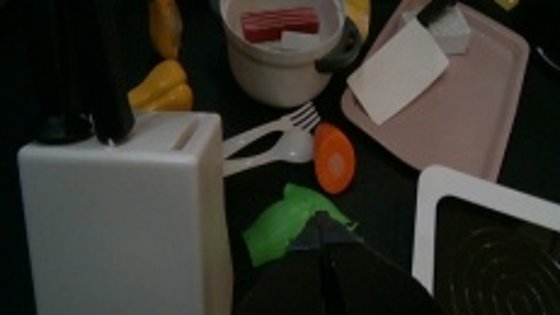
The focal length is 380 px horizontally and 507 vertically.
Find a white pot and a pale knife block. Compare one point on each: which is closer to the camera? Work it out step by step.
White pot: pixel (280, 78), depth ≈ 30.0 cm
Pale knife block: pixel (132, 272), depth ≈ 14.2 cm
Compare the depths: 14.2 < 30.0
Closer: pale knife block
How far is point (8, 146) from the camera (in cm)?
28.5
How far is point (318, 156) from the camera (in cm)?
28.1
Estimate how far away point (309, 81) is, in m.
0.309
